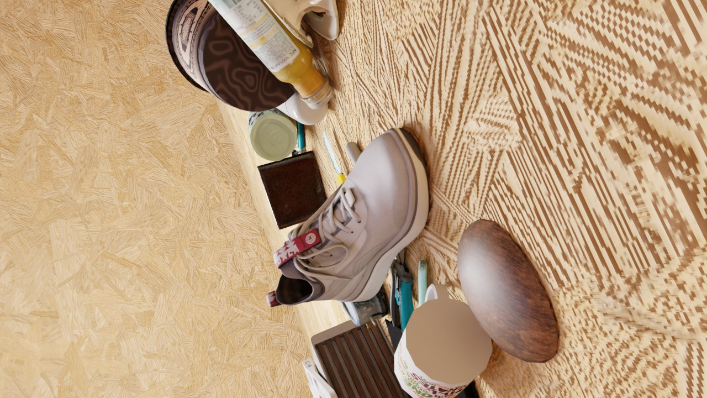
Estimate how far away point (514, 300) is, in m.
0.37
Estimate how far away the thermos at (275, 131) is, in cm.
90.6
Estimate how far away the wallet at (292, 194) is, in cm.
88.1
